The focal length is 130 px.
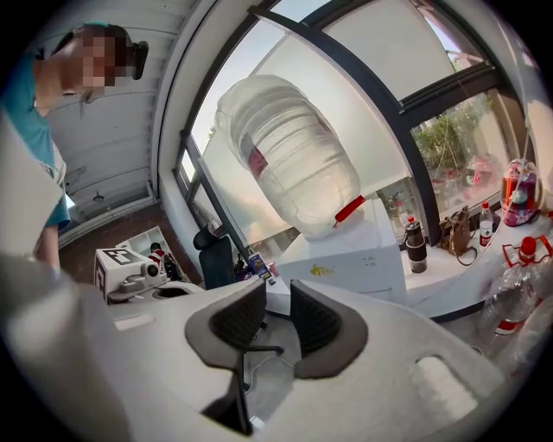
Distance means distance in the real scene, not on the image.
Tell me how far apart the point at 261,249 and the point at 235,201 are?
24.59 inches

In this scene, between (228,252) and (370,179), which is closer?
(370,179)

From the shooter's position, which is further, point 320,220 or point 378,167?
point 378,167

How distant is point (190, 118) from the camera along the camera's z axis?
4.015 ft

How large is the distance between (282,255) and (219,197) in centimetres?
131.7

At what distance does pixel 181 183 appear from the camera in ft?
6.520

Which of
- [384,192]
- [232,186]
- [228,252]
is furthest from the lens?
[232,186]

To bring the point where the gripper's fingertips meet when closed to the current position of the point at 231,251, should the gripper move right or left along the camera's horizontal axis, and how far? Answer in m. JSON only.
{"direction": "left", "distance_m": 0.349}

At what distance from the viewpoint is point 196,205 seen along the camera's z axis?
2.026 meters

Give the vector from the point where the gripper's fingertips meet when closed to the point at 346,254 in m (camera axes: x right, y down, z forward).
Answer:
(0.130, 0.014, 0.106)

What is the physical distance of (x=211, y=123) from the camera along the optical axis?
1.144m

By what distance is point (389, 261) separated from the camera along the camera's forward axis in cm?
17.1

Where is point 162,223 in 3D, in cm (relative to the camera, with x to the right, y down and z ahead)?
(-243.9, 14.0, 222.2)

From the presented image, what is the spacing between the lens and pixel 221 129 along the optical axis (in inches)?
12.93

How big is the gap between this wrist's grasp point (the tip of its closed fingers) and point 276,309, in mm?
1280

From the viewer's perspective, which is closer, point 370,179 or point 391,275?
point 391,275

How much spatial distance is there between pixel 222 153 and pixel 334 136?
4.076 feet

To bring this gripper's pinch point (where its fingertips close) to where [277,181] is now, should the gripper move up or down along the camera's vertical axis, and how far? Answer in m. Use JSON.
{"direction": "up", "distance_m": 0.128}

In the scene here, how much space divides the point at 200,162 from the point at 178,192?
1007 mm

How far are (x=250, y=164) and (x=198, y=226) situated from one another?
2.176 metres

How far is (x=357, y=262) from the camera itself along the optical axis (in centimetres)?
20.5

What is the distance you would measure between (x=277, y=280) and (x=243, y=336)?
1.167m

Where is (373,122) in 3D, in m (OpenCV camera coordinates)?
(0.505, -0.498, 0.505)

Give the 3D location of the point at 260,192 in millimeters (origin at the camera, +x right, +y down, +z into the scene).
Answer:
(-151, -214, 1120)

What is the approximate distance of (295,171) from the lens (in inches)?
10.00

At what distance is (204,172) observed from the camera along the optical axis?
4.575ft

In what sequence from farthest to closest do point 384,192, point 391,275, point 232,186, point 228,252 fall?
point 232,186 → point 228,252 → point 384,192 → point 391,275
